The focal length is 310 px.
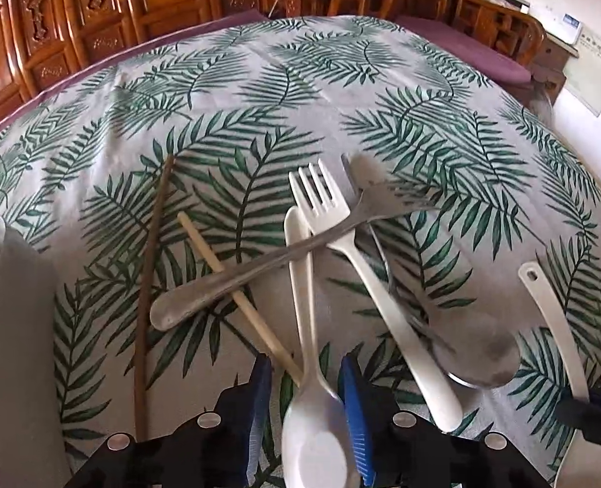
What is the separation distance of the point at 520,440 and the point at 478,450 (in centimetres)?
8.9

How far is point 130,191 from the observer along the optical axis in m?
0.19

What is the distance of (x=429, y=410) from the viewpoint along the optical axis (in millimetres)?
114

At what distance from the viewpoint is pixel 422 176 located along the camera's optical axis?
19.9 cm

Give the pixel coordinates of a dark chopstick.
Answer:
(146,287)

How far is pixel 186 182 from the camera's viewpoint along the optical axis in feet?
0.62

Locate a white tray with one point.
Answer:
[10,346]

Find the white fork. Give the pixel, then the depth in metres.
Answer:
[357, 267], 0.150 metres

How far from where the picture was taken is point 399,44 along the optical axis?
1.241 ft

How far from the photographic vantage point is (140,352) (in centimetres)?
12.7

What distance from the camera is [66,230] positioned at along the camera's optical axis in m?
0.17

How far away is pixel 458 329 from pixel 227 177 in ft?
0.54

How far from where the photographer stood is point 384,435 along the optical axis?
68 millimetres

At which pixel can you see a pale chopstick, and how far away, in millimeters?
[261,327], 135 millimeters

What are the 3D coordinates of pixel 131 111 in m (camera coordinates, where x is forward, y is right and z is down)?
(0.257, -0.170, -0.141)

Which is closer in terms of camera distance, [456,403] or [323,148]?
[456,403]

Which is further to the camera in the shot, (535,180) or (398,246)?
(535,180)

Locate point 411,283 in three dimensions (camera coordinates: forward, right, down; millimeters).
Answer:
(151, 58, 20)

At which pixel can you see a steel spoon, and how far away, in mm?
(476, 351), 121 mm

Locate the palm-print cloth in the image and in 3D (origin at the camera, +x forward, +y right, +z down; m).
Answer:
[357, 98], at (0.257, 0.051, -0.136)

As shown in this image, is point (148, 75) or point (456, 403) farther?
point (148, 75)

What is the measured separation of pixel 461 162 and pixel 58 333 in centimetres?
30.2

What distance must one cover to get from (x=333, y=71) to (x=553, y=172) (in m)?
0.25
